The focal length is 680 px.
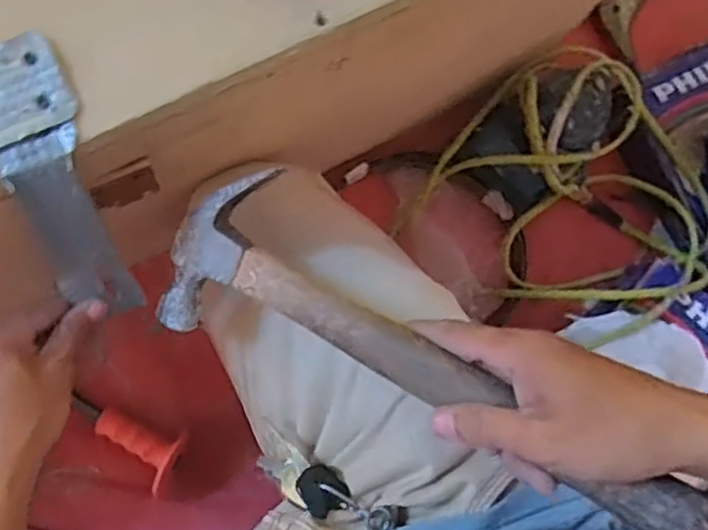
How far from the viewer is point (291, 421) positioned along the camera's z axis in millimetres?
491

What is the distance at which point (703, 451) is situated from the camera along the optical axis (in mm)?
355

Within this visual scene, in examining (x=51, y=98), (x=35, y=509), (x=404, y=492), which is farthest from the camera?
(x=35, y=509)

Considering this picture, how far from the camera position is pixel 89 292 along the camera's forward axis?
425 millimetres

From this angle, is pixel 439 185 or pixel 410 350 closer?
pixel 410 350

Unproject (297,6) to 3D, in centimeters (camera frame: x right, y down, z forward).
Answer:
(-3.4, -15.1, 39.0)

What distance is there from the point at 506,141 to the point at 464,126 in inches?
1.79

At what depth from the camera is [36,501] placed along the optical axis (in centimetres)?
66.5

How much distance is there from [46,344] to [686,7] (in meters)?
0.881

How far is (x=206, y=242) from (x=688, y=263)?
556 millimetres

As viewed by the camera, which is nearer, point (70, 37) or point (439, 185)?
point (70, 37)

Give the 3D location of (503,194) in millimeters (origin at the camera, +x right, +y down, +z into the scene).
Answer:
(157, -80, 801)

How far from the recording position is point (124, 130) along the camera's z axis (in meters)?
0.387

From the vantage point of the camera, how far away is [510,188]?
2.639ft

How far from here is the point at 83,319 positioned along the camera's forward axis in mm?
418

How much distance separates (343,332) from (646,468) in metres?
0.161

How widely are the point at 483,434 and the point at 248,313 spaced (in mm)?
197

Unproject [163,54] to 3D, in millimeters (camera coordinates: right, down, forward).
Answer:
(-111, -123, 376)

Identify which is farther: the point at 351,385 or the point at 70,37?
the point at 351,385

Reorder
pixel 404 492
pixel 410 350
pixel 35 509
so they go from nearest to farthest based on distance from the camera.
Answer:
pixel 410 350
pixel 404 492
pixel 35 509

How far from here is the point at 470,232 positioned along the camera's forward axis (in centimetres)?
79.1

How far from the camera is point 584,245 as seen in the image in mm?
863

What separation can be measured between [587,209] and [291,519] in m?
0.571
